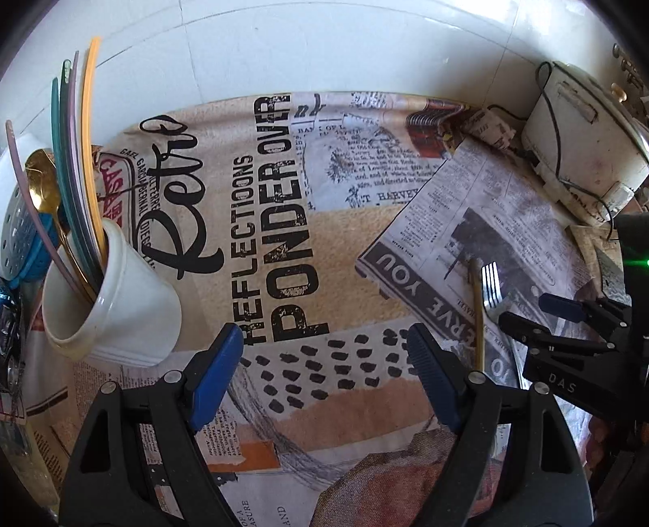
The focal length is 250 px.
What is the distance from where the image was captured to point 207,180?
0.25 metres

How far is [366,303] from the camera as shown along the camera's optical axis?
0.625 feet

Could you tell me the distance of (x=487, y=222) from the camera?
233mm

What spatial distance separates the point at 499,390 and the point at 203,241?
235 mm

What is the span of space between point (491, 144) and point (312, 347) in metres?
0.38

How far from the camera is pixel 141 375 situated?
150 mm

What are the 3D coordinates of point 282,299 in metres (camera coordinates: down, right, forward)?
(0.030, -0.033, 0.189)

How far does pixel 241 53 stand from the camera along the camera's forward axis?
0.20m

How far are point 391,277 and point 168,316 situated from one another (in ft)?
0.58

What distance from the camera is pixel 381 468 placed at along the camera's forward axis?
0.13 metres

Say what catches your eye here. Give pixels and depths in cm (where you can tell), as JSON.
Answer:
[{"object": "white cup", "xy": [118, 308], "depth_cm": 9.7}, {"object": "gold spoon", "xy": [41, 183]}, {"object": "white appliance", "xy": [576, 134]}]

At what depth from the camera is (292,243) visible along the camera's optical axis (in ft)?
0.70

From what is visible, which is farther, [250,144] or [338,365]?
[250,144]

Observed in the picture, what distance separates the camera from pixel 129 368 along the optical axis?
0.15m

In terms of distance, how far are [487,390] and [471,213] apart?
0.739ft

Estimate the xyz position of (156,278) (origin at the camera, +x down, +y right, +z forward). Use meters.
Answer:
(0.013, -0.125, 0.155)

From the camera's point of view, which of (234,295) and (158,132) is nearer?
(234,295)
